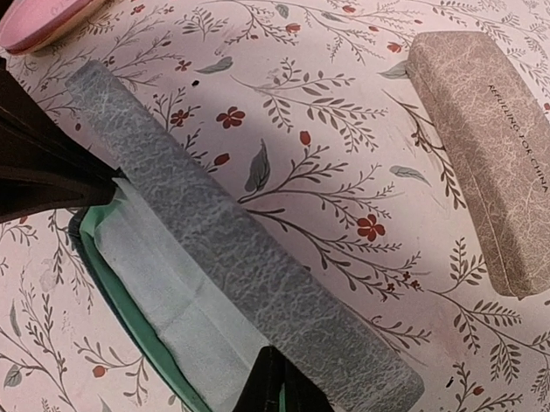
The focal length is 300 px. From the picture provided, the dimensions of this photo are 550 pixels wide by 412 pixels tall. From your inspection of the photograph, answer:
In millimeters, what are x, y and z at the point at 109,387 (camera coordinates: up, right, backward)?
(-105, -95, -132)

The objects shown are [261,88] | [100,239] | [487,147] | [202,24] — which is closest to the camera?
[487,147]

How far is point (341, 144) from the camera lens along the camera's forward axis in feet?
0.54

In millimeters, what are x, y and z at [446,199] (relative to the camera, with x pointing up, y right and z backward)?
(4, 94, -146)

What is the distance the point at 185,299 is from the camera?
14.0cm

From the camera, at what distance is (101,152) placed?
18.2 centimetres

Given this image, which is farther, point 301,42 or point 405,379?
point 301,42

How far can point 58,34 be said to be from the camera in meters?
0.23

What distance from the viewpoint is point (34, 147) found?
0.09 m

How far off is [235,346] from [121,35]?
0.28 metres

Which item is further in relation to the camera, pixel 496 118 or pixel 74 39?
pixel 74 39

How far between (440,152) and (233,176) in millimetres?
121

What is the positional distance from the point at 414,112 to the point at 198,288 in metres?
0.16

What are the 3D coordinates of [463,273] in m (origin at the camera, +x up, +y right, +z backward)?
(-0.036, 0.099, -0.133)

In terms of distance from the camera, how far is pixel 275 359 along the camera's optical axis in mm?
82

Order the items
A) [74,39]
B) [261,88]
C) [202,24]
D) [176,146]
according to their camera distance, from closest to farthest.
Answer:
[176,146] → [261,88] → [202,24] → [74,39]

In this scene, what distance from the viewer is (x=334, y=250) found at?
145 millimetres

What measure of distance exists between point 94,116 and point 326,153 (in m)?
0.12

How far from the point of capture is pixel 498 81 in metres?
0.13

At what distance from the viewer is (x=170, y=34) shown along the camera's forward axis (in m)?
0.21

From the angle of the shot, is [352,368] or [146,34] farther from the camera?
[146,34]

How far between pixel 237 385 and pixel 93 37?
32.8cm

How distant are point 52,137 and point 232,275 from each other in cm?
9.9
